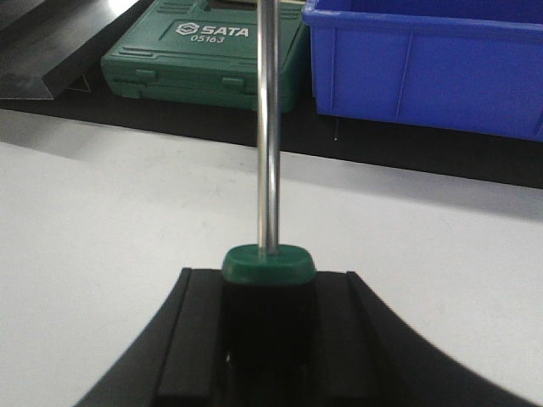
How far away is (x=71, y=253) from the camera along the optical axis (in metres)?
0.581

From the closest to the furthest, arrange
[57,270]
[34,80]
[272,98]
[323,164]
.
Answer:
1. [272,98]
2. [57,270]
3. [323,164]
4. [34,80]

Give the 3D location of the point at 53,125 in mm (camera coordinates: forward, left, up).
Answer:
(794, 407, 117)

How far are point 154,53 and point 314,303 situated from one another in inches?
27.88

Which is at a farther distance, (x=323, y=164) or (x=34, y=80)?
(x=34, y=80)

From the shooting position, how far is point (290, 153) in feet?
2.270

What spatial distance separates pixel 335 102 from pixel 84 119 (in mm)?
469

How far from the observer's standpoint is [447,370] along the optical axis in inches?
2.80

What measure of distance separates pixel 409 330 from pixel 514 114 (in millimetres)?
601

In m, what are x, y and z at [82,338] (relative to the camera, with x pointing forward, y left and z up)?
(0.492, 0.218, -0.175)

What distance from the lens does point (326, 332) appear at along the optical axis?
0.086 m

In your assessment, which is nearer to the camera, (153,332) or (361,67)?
(153,332)

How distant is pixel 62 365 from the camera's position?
472mm

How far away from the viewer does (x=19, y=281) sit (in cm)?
55.4

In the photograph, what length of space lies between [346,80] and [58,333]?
0.508 metres

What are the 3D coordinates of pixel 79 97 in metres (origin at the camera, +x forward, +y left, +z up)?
(0.800, 0.361, 0.173)

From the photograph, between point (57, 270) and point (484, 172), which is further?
point (484, 172)

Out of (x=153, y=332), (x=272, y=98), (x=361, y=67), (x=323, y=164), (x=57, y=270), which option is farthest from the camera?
(x=323, y=164)

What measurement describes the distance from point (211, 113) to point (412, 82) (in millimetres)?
333

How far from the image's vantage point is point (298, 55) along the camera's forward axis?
0.696m

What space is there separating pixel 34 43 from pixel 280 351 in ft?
3.327

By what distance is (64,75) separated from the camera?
0.703m

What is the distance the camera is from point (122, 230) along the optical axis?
604 mm
